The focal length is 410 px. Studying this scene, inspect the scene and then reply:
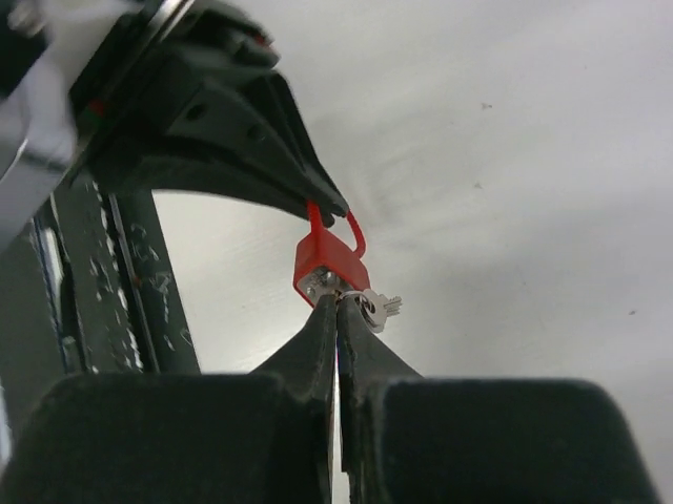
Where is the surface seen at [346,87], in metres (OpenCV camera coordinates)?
(0.005, -0.133, 0.322)

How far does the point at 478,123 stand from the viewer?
0.986 ft

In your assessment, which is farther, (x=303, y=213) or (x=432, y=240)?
(x=432, y=240)

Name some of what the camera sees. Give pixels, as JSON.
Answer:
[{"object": "ring", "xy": [353, 293]}]

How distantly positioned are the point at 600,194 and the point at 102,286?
379mm

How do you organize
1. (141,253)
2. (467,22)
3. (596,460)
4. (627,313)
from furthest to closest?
(141,253), (467,22), (627,313), (596,460)

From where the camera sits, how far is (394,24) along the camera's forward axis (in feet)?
1.06

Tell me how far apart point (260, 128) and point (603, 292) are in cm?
24.4

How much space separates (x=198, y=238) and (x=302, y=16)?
0.20m

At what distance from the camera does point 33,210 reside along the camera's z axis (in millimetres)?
89

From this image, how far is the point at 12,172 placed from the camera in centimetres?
8.0

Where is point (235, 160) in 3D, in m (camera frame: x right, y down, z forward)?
(-0.043, -0.040, 0.169)

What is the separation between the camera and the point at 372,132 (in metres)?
0.31

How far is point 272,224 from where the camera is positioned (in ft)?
1.03

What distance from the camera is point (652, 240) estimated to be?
0.27 m

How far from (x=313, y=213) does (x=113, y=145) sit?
0.09 m

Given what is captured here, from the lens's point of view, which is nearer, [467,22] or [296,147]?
[296,147]

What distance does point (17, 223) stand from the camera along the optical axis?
0.296 feet
